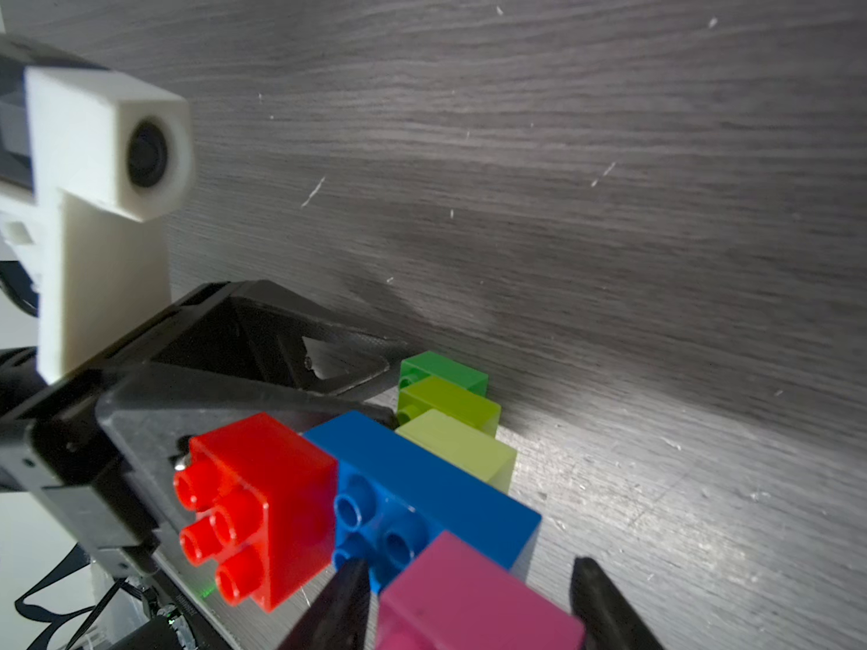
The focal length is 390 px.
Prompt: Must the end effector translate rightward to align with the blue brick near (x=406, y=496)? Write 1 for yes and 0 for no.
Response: 0

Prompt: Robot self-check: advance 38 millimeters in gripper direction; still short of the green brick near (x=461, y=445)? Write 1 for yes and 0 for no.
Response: 0

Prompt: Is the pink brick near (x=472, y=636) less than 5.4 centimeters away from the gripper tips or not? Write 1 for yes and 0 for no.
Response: 1

